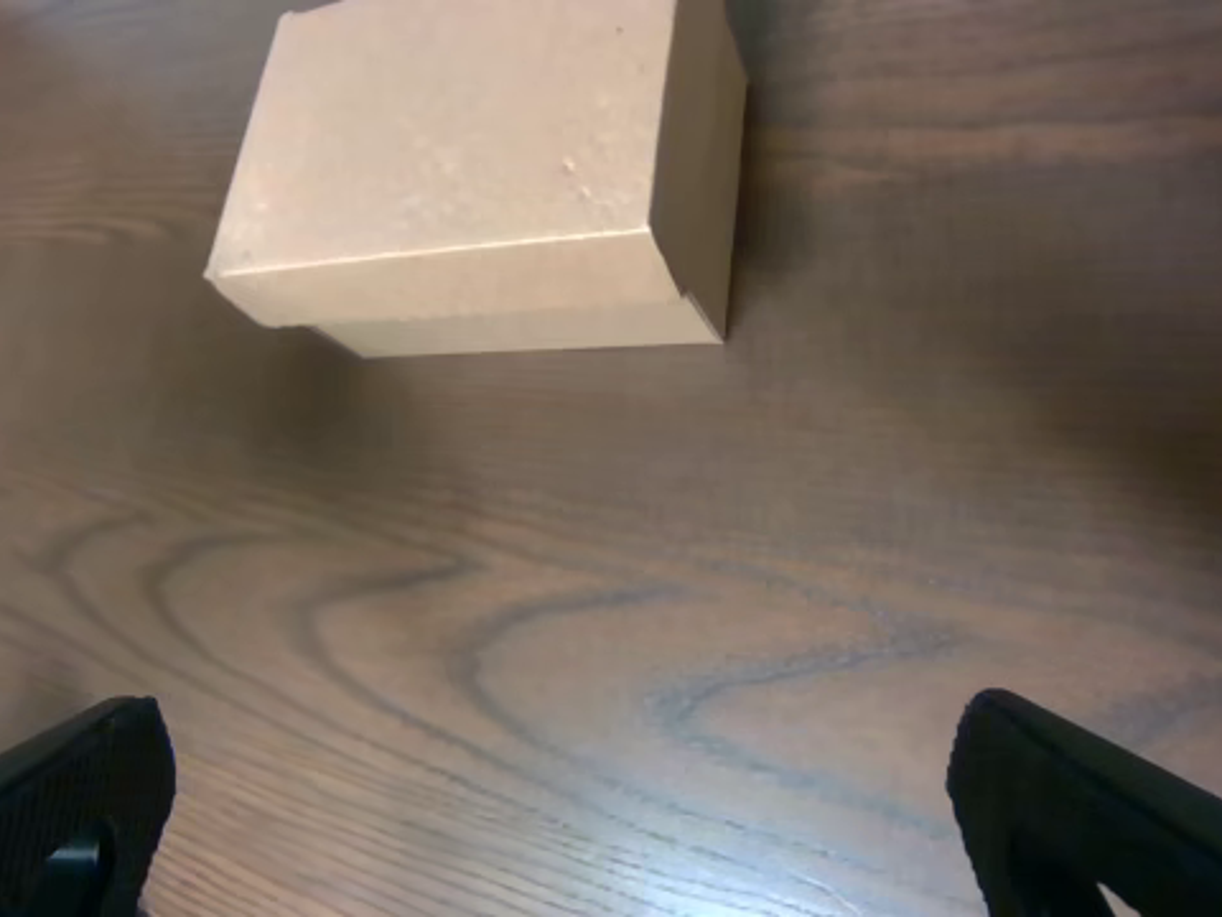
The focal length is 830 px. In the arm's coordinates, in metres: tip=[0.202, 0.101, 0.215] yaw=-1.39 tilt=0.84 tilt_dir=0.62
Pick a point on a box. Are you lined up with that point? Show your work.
Box: at (479, 205)
Going straight down, the gripper lands at: (835, 738)
Gap right in the image ≈ -0.088 m
Gap up in the image ≈ 0.176 m
Image right, in the arm's axes = (cos(yaw), sin(yaw)) = (cos(-1.39), sin(-1.39)) = (0.180, -0.984)
Image up, in the arm's axes = (-sin(yaw), cos(yaw)) = (0.984, 0.180)
Move = gap right · image right + gap up · image up = -0.088 · (0.180, -0.984) + 0.176 · (0.984, 0.180) = (0.157, 0.118) m
New position = tip + move = (0.202, 0.101) + (0.157, 0.118) = (0.359, 0.219) m
Length of the move = √(0.157² + 0.118²) = 0.196 m
Lined up (within 0.02 m)? 0.196 ≥ 0.02, so no
